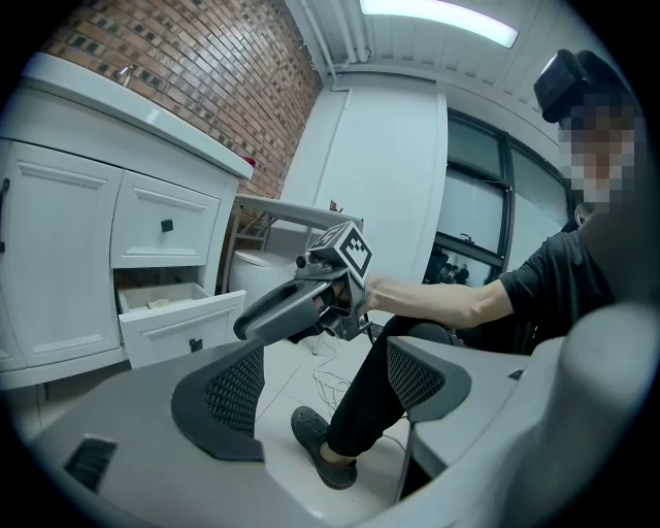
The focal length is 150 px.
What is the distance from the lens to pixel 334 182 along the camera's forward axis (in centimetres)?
130.0

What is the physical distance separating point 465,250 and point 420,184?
0.95m

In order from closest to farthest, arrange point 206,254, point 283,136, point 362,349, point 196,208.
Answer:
1. point 196,208
2. point 206,254
3. point 362,349
4. point 283,136

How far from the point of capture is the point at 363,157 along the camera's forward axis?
48.56 inches

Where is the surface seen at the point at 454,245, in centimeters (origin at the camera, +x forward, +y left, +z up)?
(143.8, -136.9, 18.9)

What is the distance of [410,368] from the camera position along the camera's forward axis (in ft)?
0.20

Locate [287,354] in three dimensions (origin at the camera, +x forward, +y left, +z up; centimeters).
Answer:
(74.1, 22.3, -48.3)

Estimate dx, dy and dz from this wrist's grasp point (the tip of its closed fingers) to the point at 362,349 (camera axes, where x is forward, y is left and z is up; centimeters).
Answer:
(88.0, -22.2, -54.5)

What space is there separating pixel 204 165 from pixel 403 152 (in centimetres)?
149.7

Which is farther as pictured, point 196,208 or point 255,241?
point 255,241

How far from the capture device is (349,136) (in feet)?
4.13

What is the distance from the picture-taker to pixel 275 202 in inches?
27.38

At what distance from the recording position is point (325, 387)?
0.59 m

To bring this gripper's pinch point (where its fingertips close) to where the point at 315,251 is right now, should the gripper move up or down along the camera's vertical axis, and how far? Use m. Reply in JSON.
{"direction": "up", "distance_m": 0.070}

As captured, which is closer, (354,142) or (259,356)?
(259,356)

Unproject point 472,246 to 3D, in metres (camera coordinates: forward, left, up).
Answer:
(1.381, -1.608, 0.182)

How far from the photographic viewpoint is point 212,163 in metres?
0.34

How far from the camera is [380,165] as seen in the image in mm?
1202

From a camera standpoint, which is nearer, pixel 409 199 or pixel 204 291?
pixel 204 291

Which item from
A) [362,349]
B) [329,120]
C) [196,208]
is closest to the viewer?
[196,208]

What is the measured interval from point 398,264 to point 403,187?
2.147ft

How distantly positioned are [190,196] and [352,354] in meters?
1.08

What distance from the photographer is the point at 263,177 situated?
115.3 centimetres

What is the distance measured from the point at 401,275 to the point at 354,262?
112.1cm

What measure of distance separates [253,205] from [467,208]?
7.005 ft

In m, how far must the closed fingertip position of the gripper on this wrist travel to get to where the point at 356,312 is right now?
0.11

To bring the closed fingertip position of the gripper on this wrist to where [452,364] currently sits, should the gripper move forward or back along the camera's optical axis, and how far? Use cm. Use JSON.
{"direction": "back", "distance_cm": 6.7}
